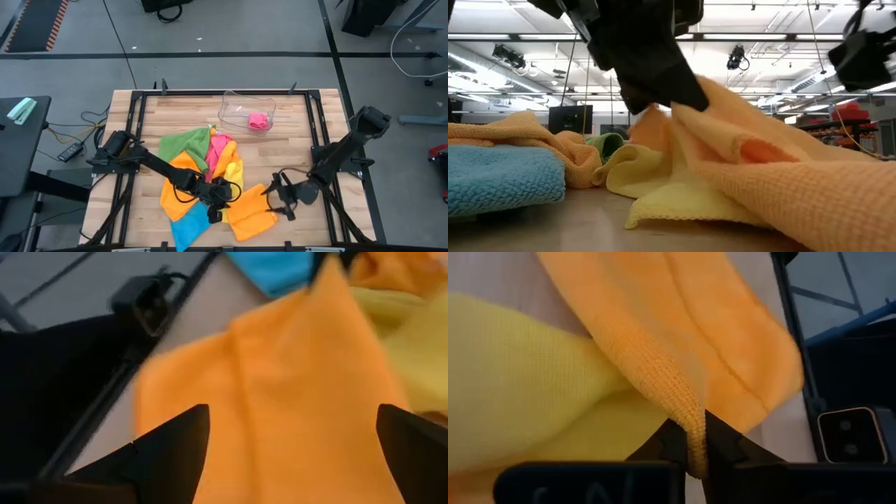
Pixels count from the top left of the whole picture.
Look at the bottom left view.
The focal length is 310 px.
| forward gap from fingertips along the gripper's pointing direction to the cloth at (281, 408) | 9 centimeters |
